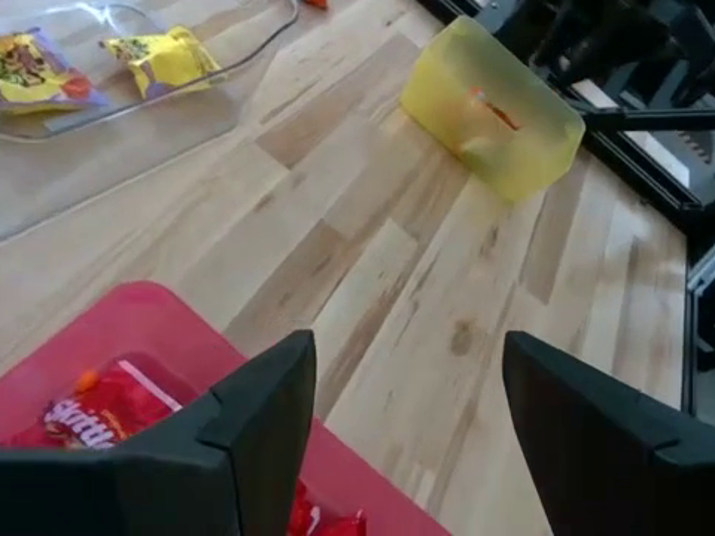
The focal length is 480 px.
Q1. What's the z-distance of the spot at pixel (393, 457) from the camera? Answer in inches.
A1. 12.7

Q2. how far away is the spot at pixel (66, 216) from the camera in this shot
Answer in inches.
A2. 12.0

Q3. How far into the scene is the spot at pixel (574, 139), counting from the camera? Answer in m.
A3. 0.514

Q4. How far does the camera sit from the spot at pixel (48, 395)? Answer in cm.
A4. 23.9

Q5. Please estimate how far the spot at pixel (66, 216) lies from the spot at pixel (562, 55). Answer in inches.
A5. 17.5

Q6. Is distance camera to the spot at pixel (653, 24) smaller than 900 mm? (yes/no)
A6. Yes

